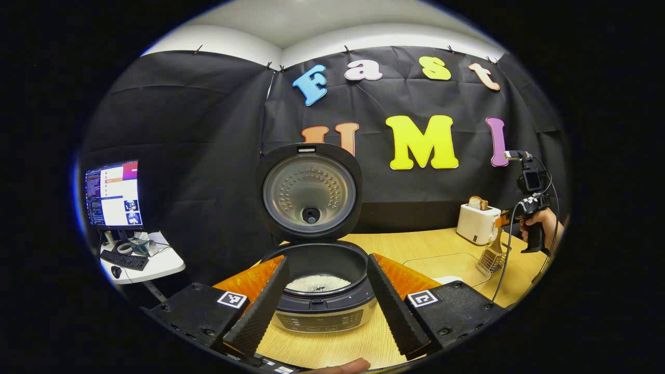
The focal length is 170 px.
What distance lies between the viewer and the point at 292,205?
1.174 ft

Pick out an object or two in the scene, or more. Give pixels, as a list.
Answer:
- open rice cooker [316,280]

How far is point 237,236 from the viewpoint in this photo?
0.80m

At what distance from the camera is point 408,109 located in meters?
0.60

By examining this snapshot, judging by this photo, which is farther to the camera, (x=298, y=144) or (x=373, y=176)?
(x=373, y=176)

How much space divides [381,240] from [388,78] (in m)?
0.87

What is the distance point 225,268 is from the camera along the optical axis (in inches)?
28.60

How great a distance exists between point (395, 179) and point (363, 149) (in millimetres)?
204

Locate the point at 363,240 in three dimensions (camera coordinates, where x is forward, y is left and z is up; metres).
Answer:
(0.637, -0.140, -0.243)

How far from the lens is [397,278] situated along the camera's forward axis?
0.09 metres

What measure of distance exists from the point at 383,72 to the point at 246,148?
2.878ft

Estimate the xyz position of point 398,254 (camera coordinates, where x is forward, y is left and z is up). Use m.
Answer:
(0.472, -0.229, -0.246)

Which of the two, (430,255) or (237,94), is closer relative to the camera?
(430,255)

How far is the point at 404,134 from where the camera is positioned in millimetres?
626

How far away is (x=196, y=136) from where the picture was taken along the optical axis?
1.931 feet

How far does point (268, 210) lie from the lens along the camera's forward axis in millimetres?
345

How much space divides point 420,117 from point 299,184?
63.3 centimetres
